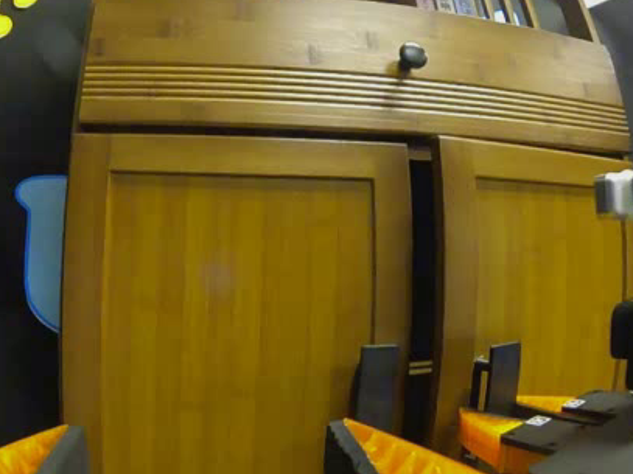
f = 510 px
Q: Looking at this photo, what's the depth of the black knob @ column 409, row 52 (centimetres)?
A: around 40.6 cm
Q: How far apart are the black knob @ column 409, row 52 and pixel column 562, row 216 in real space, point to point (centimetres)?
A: around 22.1 cm
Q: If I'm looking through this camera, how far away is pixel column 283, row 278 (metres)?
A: around 0.387 m
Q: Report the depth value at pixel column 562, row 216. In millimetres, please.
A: around 434 mm
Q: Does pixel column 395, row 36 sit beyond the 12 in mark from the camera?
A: yes
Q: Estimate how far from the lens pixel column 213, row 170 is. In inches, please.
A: around 14.6 in
